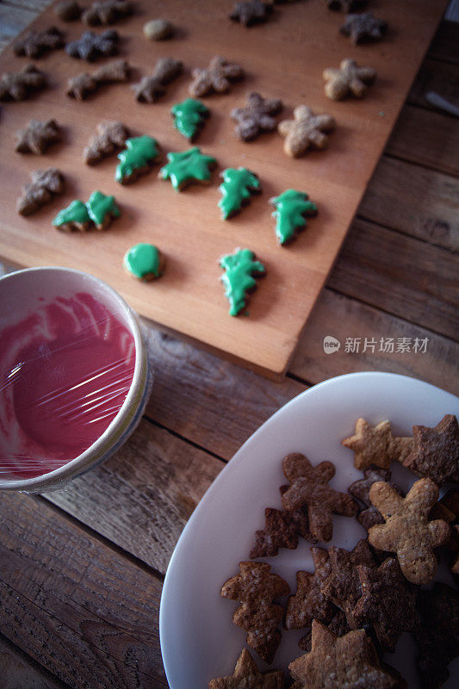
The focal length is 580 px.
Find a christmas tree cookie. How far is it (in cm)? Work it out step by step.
Location: (239, 277)
Endpoints: (233, 315), (244, 249)
Apparent size = √((244 - 233)² + (315 - 249)²) = 67 px
Actual size ≈ 5.0 cm
Distance = focal length · actual size / apparent size = 580 · 5.0 / 67 = 43.3 cm
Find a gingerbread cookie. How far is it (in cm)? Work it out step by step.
Location: (409, 528)
Endpoints: (387, 483), (425, 583)
Apparent size = √((425 - 387)² + (583 - 483)²) = 107 px
Actual size ≈ 6.3 cm
Distance = focal length · actual size / apparent size = 580 · 6.3 / 107 = 34.1 cm
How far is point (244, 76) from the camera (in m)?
0.518
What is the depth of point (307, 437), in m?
0.372
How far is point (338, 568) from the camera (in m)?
0.341
